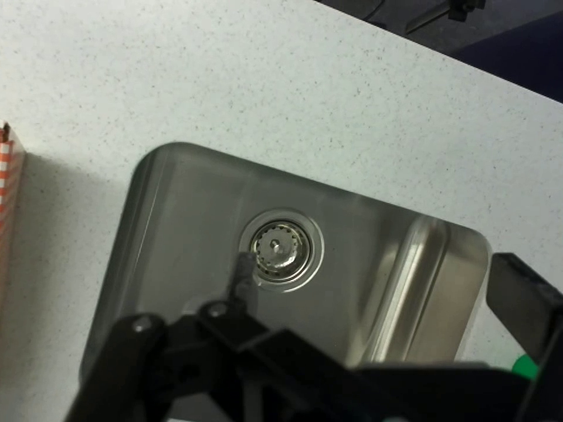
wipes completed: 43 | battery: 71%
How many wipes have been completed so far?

43 wipes

Is the spot at pixel (244, 130) nearer to the camera than the spot at pixel (448, 357), or the other way round?

The spot at pixel (244, 130)

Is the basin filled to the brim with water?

No, it isn't filled with water.

How far back from the lens is the drain at (281, 247)?

0.591 metres

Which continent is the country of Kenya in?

Kenya is in Africa.

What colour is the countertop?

The countertop is white with small specks.

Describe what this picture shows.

A metal sink with a round drain is set into a speckled pale countertop, with dark gripper parts in the foreground and a striped orange-and-white object at the left edge.

